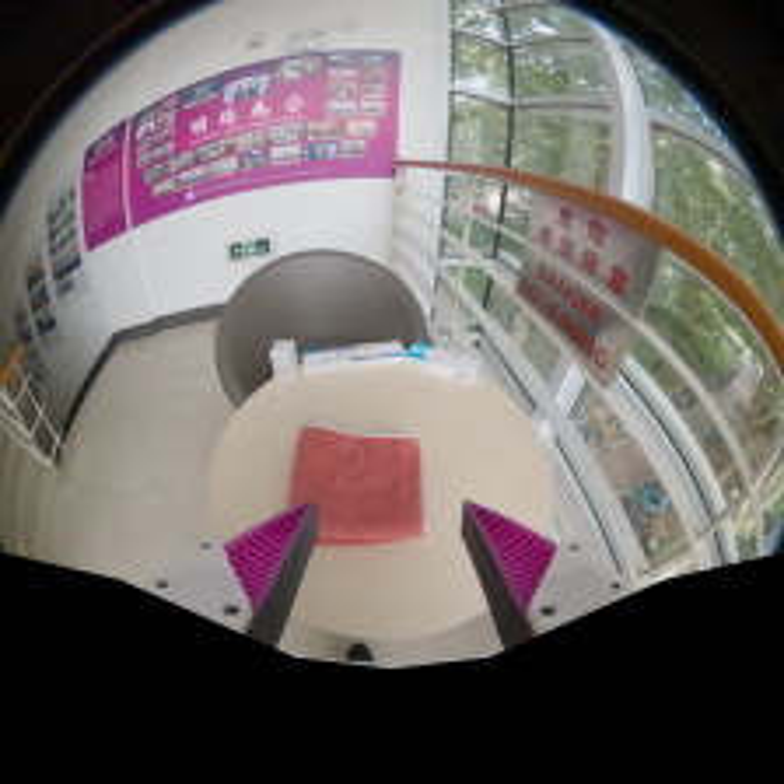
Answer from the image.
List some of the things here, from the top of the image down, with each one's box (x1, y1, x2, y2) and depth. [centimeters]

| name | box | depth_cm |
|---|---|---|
| danger warning sign | [518, 192, 662, 385] | 48.8 |
| green exit sign | [228, 238, 270, 259] | 201.1 |
| gray chair | [217, 248, 430, 406] | 120.5 |
| small white box | [270, 340, 298, 382] | 59.2 |
| small white box | [354, 343, 406, 368] | 67.4 |
| small white box | [304, 346, 354, 374] | 65.9 |
| small white box | [416, 346, 480, 385] | 65.9 |
| red cloth | [290, 427, 424, 546] | 41.9 |

